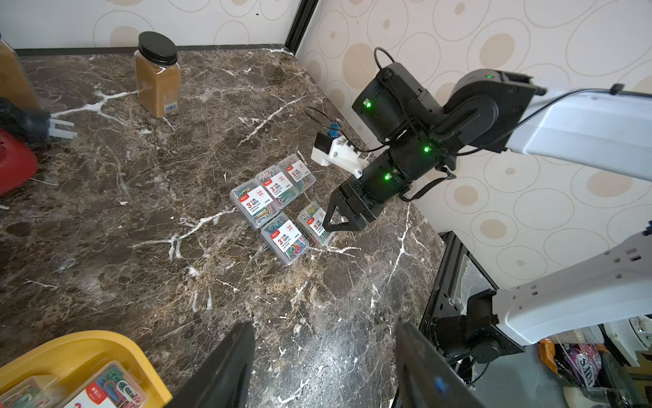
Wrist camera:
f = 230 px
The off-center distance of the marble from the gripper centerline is 23 cm left.
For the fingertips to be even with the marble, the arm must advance 16 cm.
